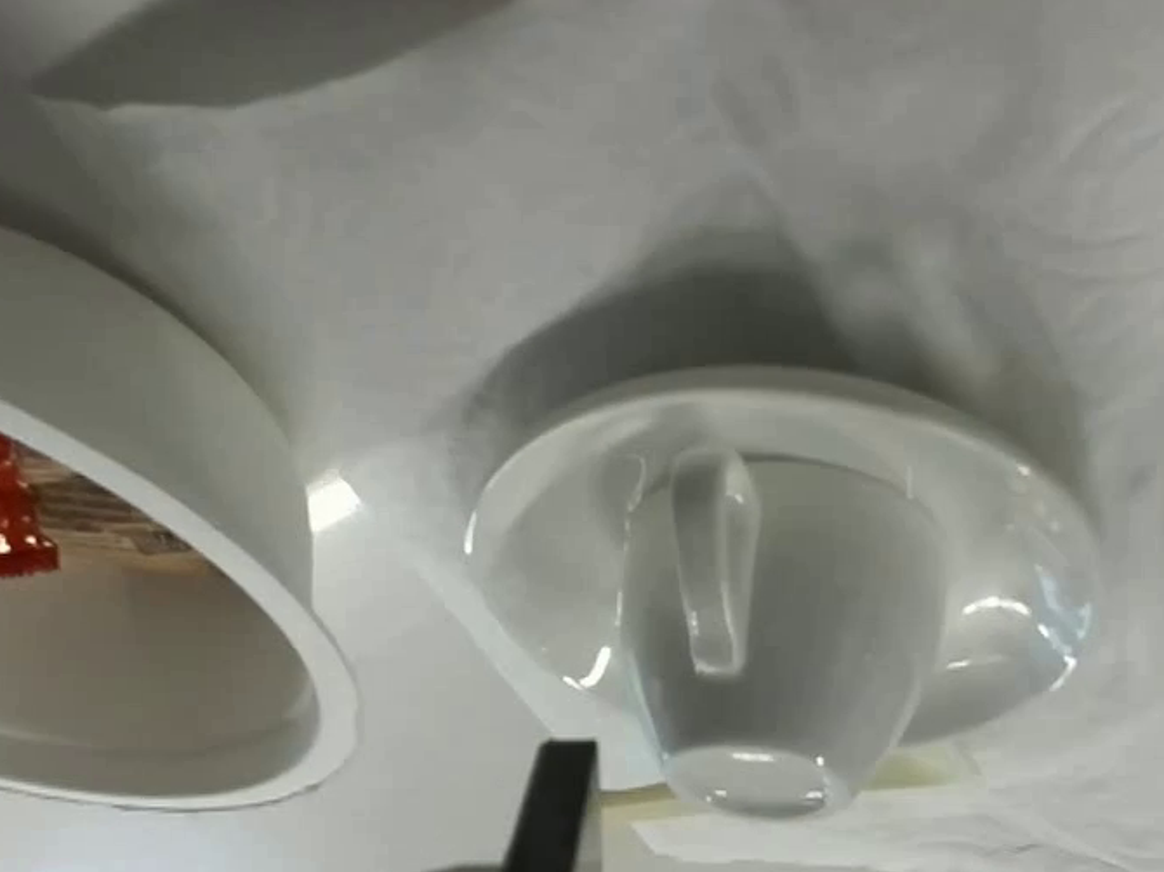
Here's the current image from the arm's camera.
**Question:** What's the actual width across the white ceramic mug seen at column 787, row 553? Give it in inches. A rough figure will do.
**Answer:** 2 inches

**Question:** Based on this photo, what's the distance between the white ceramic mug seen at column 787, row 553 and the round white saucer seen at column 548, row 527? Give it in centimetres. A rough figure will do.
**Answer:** 5 centimetres

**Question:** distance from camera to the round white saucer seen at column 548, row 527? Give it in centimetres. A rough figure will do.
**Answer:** 23 centimetres

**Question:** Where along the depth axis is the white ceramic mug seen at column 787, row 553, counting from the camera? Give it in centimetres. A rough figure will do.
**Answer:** 21 centimetres

